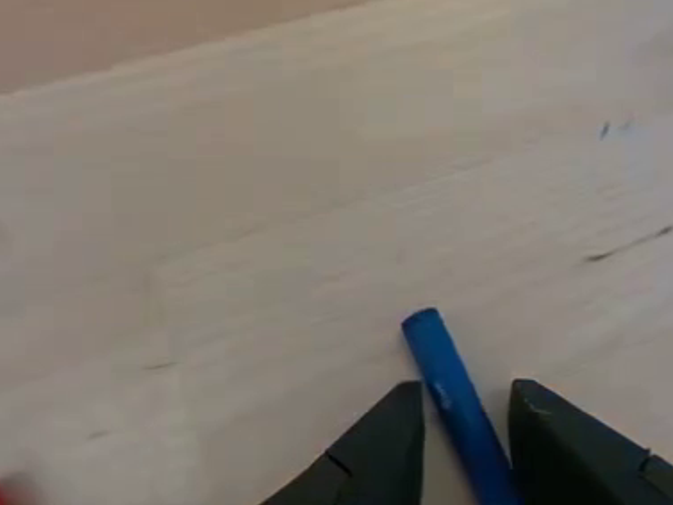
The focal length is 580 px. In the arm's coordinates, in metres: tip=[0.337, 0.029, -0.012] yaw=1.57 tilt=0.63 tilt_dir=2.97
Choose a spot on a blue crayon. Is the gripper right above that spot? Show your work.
Blue crayon: pixel (459, 413)
Where the gripper would land: (455, 412)
Gap right in the picture ≈ 0.000 m
Gap up in the picture ≈ -0.001 m
Picture right, in the arm's axes = (cos(yaw), sin(yaw)) = (cos(1.57), sin(1.57)) = (0.001, 1.000)
Picture up, in the arm's axes = (-sin(yaw), cos(yaw)) = (-1.000, 0.001)
Move = gap right · picture right + gap up · picture up = 0.000 · (0.001, 1.000) + (-0.001) · (-1.000, 0.001) = (0.001, 0.000) m
New position = tip + move = (0.337, 0.029) + (0.001, 0.000) = (0.338, 0.029) m
Length of the move = √(0.001² + 0.000²) = 0.001 m
Lined up (within 0.02 m)? 0.001 < 0.02, so yes
